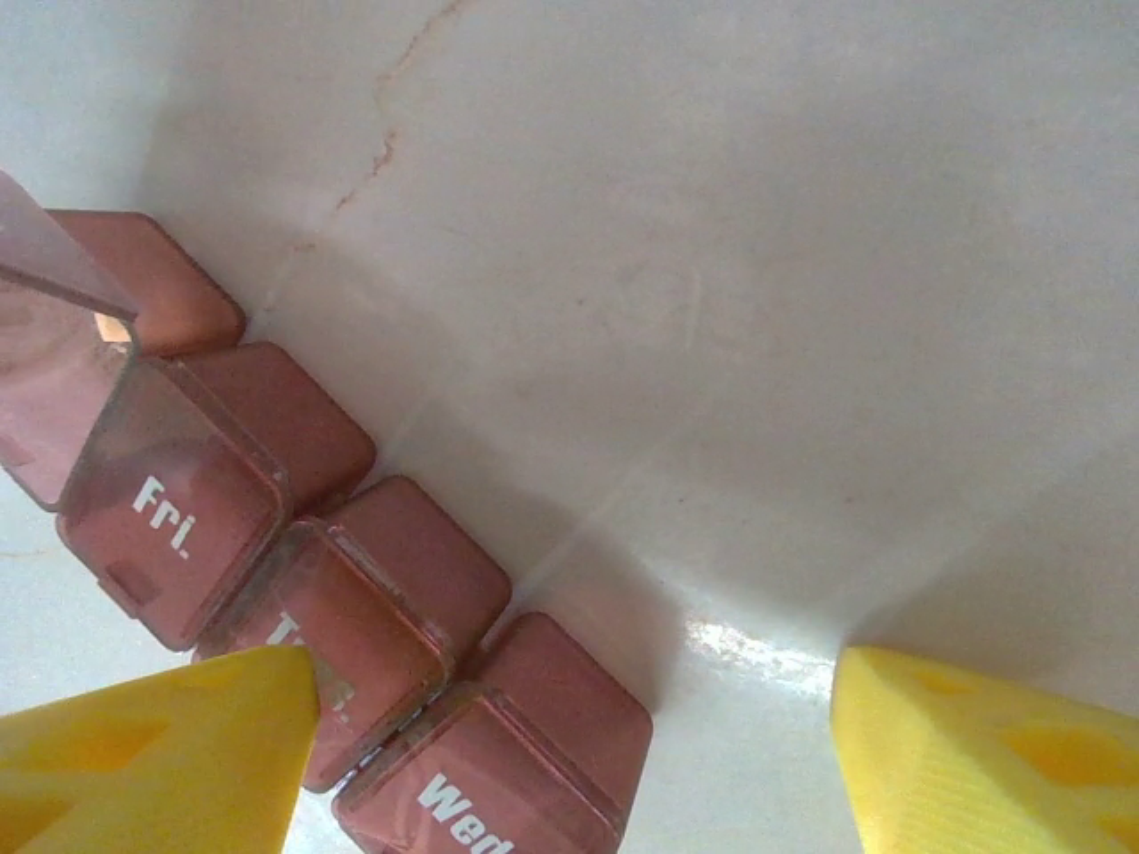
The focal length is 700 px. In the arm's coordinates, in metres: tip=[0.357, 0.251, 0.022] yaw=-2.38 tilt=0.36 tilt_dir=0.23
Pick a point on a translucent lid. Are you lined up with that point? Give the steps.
Translucent lid: pixel (54, 267)
Spot straight below the gripper: (576, 676)
Error right in the picture ~ -0.062 m
Error up in the picture ~ 0.054 m
Picture right, in the arm's axes = (cos(yaw), sin(yaw)) = (cos(-2.38), sin(-2.38)) = (-0.724, -0.690)
Picture up, in the arm's axes = (-sin(yaw), cos(yaw)) = (0.690, -0.724)
Move = error right * picture right + error up * picture up = -0.062 * (-0.724, -0.690) + 0.054 * (0.690, -0.724) = (0.082, 0.004) m
Target = tip + move = (0.357, 0.251) + (0.082, 0.004) = (0.439, 0.255) m
Distance to move = sqrt(0.082**2 + 0.004**2) = 0.082 m
Lined up (within 0.02 m)? 0.082 >= 0.02, so no
